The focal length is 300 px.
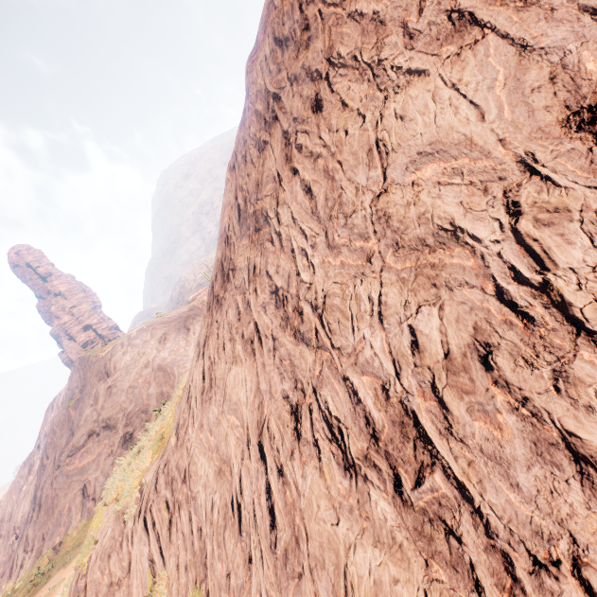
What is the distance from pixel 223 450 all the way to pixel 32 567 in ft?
92.0

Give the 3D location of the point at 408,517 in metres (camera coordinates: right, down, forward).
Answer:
(0.80, 1.60, 2.21)

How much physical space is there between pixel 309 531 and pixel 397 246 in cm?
285

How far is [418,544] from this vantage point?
212 cm

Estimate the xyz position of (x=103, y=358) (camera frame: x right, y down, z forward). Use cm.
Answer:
(-1709, 523, 2661)

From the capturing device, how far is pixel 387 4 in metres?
3.16

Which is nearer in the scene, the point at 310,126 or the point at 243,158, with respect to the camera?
the point at 310,126

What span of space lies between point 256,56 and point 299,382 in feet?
23.2

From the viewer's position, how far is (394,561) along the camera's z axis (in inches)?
87.4

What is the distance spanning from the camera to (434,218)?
253 cm

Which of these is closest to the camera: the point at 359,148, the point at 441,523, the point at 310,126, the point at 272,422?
the point at 441,523

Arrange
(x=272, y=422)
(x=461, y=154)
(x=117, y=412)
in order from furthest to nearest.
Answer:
(x=117, y=412)
(x=272, y=422)
(x=461, y=154)

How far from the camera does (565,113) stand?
192 centimetres

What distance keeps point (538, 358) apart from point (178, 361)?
83.2ft

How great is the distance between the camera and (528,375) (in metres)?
1.85

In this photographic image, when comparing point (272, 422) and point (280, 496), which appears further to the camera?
point (272, 422)

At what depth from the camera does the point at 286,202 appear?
183 inches

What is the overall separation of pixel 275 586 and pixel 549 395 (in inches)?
127

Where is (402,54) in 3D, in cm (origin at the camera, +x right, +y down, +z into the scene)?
(102, -240, 297)

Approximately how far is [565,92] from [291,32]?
179 inches

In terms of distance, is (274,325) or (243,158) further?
(243,158)

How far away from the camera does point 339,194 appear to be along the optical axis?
352 cm

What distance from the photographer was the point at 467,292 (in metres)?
2.21
